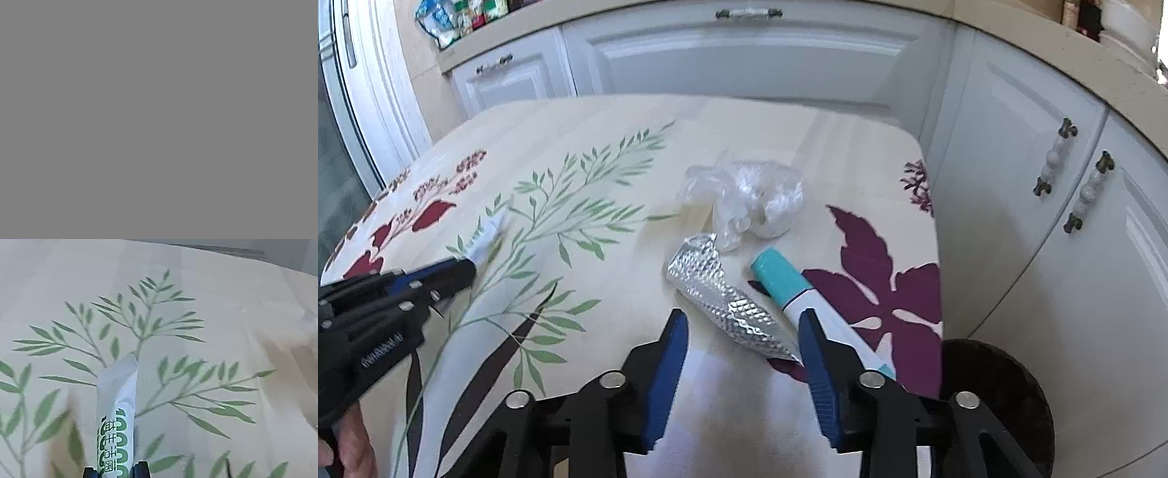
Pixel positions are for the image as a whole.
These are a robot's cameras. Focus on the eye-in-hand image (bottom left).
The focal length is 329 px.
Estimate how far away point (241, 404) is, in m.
0.186
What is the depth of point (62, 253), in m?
0.321
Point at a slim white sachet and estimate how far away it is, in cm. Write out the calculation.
Pixel: (116, 459)
Opposite edges: (95, 462), (133, 463)
Apparent size = √((133 - 95)² + (463 - 462)²) = 38 px
Actual size ≈ 1.4 cm
Distance from the camera = focal length · actual size / apparent size = 329 · 1.4 / 38 = 12.1 cm
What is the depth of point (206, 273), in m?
0.304
